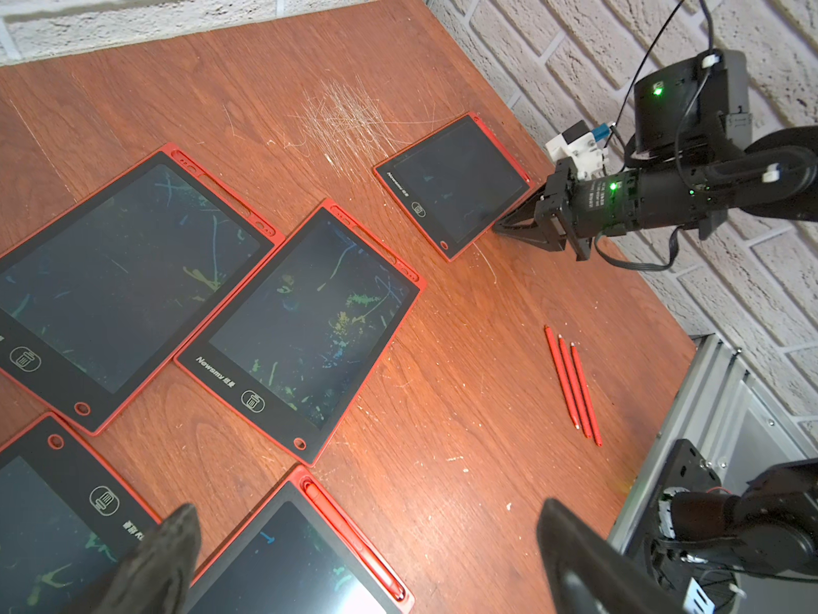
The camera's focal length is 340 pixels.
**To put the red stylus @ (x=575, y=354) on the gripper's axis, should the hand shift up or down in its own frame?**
down

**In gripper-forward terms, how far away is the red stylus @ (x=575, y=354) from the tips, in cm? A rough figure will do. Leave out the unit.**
30

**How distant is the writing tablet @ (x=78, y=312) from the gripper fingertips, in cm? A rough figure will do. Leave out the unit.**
30

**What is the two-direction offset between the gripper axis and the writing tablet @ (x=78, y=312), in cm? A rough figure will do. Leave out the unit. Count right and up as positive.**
-23, -3

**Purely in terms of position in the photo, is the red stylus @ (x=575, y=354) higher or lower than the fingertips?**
higher

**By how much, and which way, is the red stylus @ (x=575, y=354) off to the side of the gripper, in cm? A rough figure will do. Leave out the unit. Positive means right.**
25

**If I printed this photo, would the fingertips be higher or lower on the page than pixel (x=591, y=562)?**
higher

